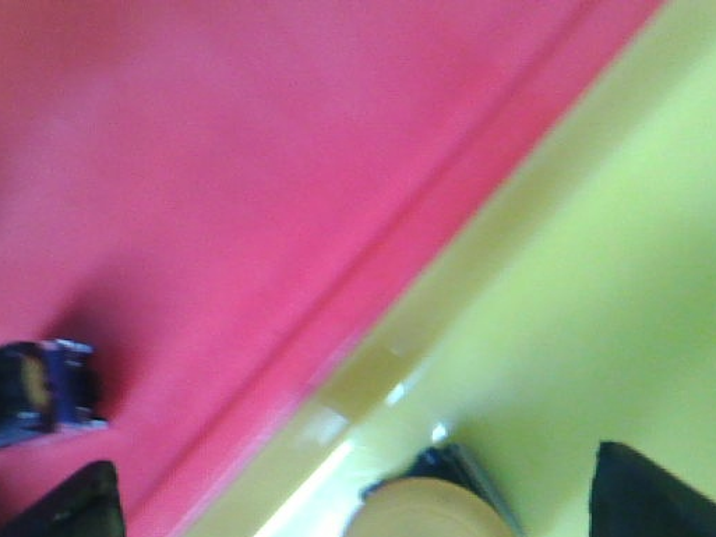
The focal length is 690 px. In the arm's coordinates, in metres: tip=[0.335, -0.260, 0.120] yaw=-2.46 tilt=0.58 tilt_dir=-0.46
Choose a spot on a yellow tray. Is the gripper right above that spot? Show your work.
Yellow tray: at (616, 300)
Spot straight below the gripper: (398, 494)
Error right in the picture ≈ 0.050 m
Error up in the picture ≈ 0.049 m
Picture right, in the arm's axes = (cos(yaw), sin(yaw)) = (cos(-2.46), sin(-2.46)) = (-0.777, -0.630)
Picture up, in the arm's axes = (-sin(yaw), cos(yaw)) = (0.630, -0.777)
Move = error right × picture right + error up × picture up = 0.050 × (-0.777, -0.630) + 0.049 × (0.630, -0.777) = (-0.008, -0.070) m
Target = tip + move = (0.335, -0.260) + (-0.008, -0.070) = (0.327, -0.330) m
Distance to move = √((-0.008)² + (-0.070)²) = 0.070 m
Lined up (within 0.02 m)? 0.070 ≥ 0.02, so no
